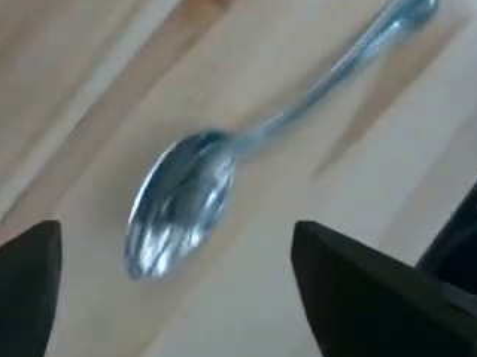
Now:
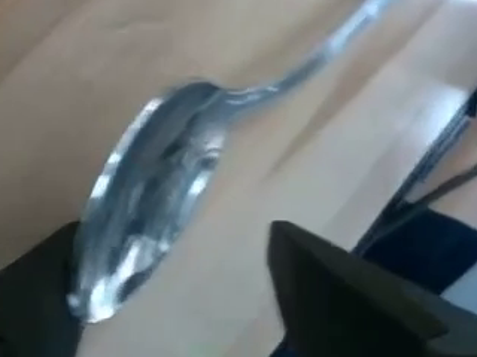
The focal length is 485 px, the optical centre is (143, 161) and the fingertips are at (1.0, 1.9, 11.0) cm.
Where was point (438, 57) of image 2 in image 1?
[466, 71]
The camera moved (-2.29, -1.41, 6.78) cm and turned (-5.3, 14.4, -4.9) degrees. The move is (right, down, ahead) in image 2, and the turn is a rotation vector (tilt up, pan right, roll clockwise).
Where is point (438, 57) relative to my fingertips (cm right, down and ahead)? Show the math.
Same point in image 1: (466, 71)
Lens distortion: small
Corrected for the turn = (466, 71) rotated by (5.3, -14.4, 4.9) degrees = (324, 58)
Parallax in x = 324 - 438 = -114 px
Pixels from centre = 324 - 143 = 181 px
Depth = (focal length × move right - pixels from centre × move ahead) / parallax = (485 × (-2.29) - 181 × 6.78) / (-114) = (-1110.65 - 1227.18) / (-114) = -2337.83 / (-114) = 20.5 cm
Right of the camera ≈ 12.6 cm
Down from the camera ≈ -4.5 cm
From the fingertips = (right, down, depth) - fingertips = (12.6, -4.5, 20.5) - (1.0, 1.9, 11.0) = (11.6, -6.4, 9.5) cm
Between the fingers? no
